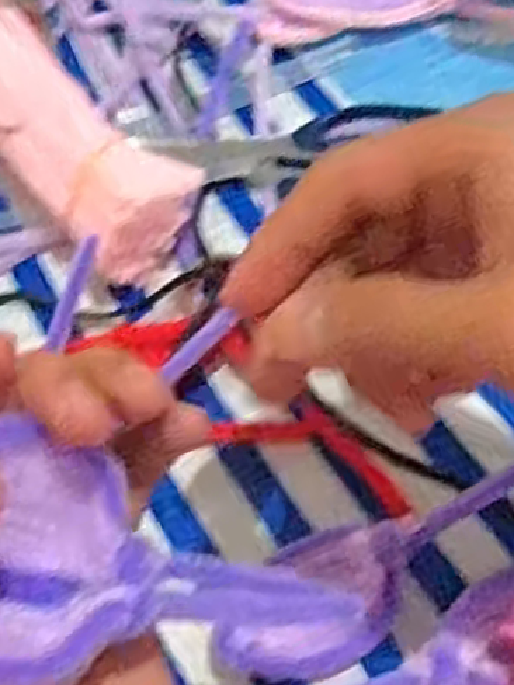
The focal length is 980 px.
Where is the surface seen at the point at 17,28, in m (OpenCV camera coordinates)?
(-0.109, -0.144, 0.447)

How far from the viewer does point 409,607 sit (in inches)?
12.99

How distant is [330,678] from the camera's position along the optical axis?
12.75 inches

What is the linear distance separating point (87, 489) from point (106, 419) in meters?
0.023

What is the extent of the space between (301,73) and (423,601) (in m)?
0.256

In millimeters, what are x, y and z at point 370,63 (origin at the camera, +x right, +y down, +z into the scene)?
(55, -136, 461)

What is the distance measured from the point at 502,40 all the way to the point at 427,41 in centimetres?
3.6

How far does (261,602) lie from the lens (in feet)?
0.829

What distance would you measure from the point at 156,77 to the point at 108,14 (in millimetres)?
59

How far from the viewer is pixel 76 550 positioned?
0.809 feet

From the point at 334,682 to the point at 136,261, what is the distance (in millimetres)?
176

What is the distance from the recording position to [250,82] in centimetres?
46.1

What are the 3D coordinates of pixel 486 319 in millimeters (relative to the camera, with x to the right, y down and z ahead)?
(50, -5, 208)

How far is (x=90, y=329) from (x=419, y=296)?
22.4 cm

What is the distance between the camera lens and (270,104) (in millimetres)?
458

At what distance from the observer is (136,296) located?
41.4cm

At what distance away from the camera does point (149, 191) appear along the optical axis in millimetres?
389

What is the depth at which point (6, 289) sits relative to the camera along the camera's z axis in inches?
16.90
